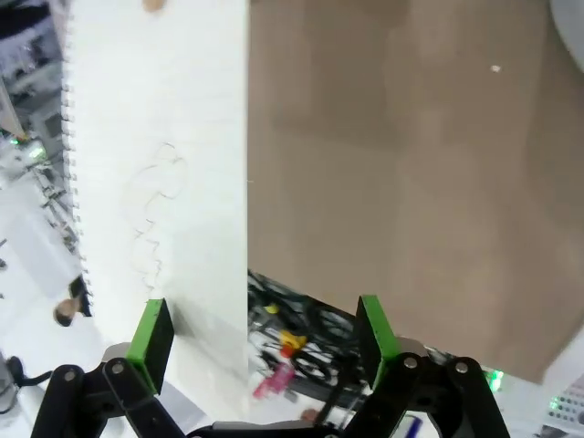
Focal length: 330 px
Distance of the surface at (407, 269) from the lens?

37.3 cm

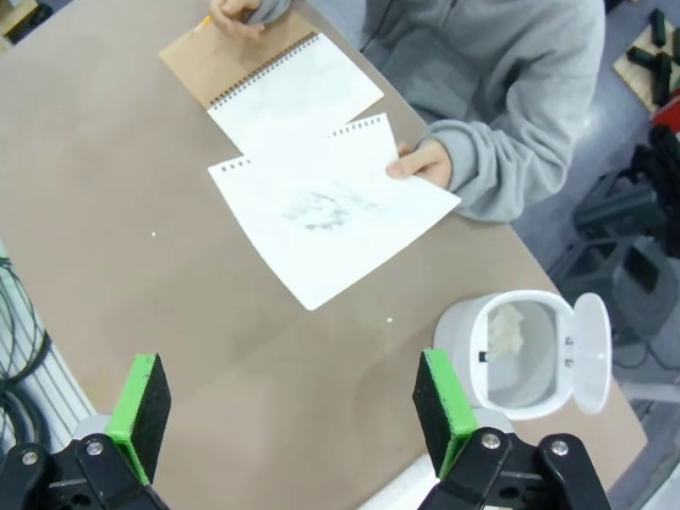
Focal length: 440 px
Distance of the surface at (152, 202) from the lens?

55.5 cm

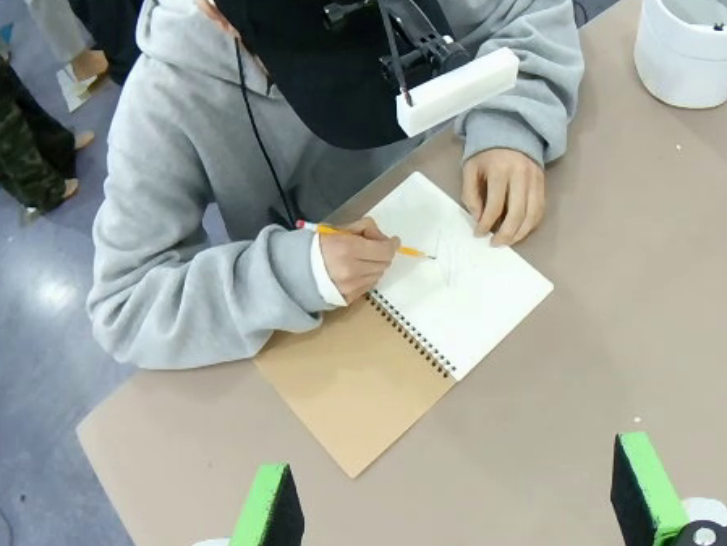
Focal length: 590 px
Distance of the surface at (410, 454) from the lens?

54.2 cm

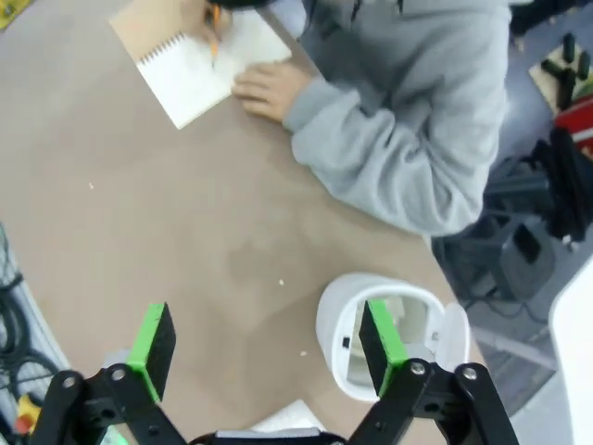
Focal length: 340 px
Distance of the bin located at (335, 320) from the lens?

34.9 cm

